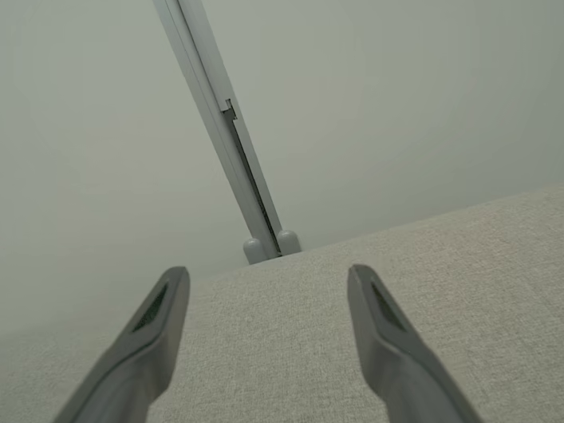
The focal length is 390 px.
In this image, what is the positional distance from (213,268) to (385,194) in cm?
36.7

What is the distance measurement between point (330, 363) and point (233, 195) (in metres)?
0.51

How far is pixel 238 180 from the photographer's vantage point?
28.67 inches

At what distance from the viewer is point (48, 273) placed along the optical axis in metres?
0.81

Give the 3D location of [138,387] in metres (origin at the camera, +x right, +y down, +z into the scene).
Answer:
(-0.027, 0.034, 0.071)

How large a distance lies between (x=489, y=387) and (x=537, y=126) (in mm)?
603

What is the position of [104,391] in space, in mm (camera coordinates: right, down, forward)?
(-32, 32, 65)

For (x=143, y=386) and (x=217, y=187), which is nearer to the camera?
(x=143, y=386)

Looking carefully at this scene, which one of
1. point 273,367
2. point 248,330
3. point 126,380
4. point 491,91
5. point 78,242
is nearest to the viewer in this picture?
point 126,380

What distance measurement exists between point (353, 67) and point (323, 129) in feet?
0.35

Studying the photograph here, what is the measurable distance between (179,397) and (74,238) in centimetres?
61.5

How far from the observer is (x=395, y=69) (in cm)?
64.5

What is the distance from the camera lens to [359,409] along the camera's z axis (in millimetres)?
225

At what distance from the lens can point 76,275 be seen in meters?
0.81

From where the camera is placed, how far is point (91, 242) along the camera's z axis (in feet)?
2.55

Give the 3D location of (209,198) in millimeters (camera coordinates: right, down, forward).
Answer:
(-138, -24, 739)

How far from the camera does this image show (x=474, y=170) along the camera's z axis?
2.326 ft

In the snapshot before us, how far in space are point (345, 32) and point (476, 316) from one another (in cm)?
49.7

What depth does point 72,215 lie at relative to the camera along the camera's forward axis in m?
0.75

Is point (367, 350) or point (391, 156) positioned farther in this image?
point (391, 156)

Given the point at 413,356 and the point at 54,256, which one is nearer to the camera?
the point at 413,356

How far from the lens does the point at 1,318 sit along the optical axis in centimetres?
85.7

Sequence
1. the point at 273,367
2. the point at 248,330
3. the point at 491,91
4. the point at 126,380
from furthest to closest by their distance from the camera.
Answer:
the point at 491,91 → the point at 248,330 → the point at 273,367 → the point at 126,380
